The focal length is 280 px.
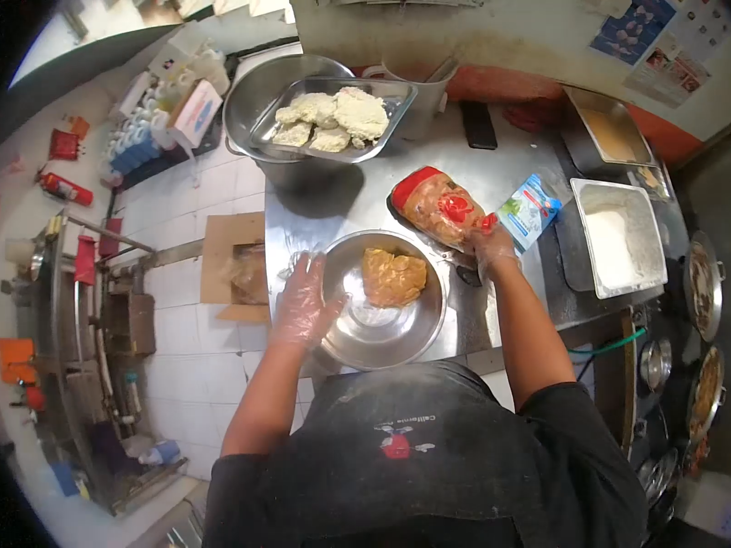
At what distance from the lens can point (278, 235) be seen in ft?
1.97

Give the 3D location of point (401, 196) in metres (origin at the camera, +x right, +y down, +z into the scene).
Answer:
(0.073, -0.161, 0.566)

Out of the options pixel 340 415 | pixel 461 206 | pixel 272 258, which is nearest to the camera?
pixel 340 415

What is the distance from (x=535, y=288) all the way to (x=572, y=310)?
0.401 feet

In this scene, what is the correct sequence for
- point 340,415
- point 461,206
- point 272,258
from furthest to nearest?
point 272,258
point 461,206
point 340,415

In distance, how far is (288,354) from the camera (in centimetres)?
38.8

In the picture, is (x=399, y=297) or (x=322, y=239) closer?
(x=399, y=297)

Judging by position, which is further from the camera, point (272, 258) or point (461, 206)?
point (272, 258)

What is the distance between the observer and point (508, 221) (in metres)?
0.56

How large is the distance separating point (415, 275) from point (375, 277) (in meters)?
0.08

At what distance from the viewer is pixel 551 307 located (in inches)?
21.92

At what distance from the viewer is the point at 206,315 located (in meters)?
1.38

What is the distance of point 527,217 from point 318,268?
1.576 feet

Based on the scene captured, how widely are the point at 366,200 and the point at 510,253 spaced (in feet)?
1.07

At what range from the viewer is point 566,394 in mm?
267

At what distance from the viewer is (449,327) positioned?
0.55m

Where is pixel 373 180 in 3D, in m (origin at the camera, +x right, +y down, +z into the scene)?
(0.016, -0.214, 0.615)

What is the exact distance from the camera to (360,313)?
1.890ft

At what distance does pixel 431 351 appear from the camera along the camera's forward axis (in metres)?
0.54

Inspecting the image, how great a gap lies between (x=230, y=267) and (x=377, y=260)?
0.78 m

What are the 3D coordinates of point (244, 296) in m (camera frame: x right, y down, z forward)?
(-0.510, 0.091, 1.097)

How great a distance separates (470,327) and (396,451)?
397 millimetres
